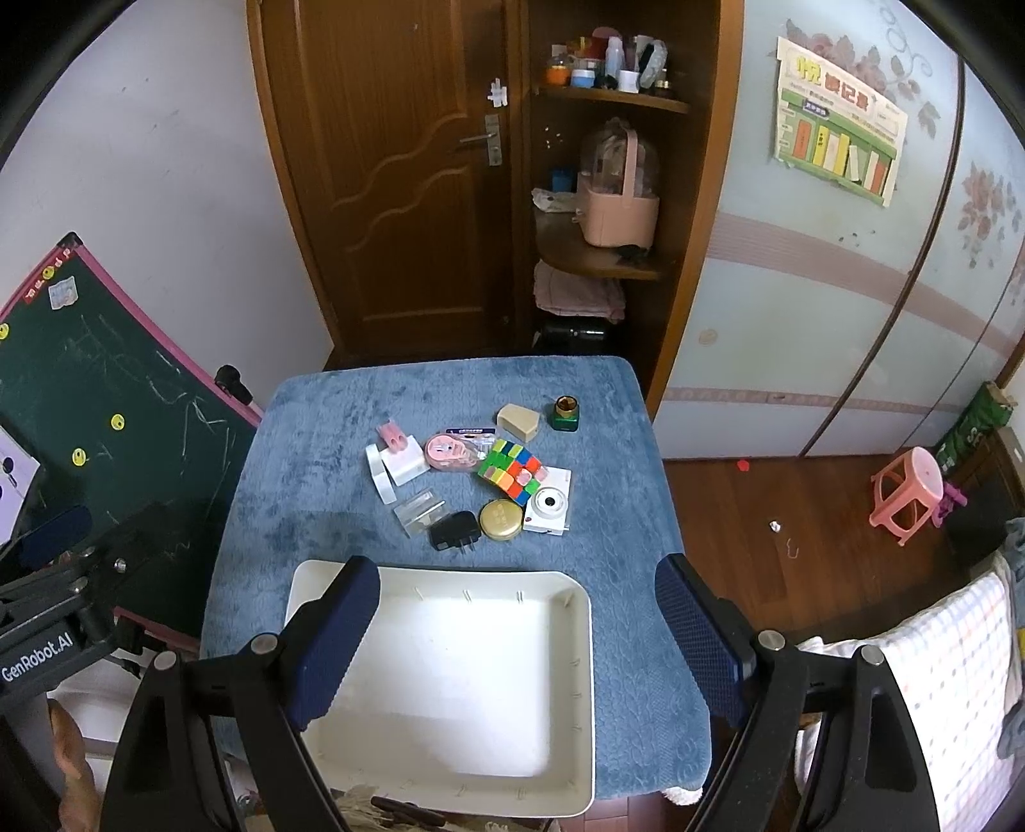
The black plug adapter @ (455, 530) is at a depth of 46.7 cm.
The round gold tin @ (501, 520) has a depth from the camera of 47.8 cm.
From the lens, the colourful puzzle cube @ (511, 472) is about 46.0 cm away.
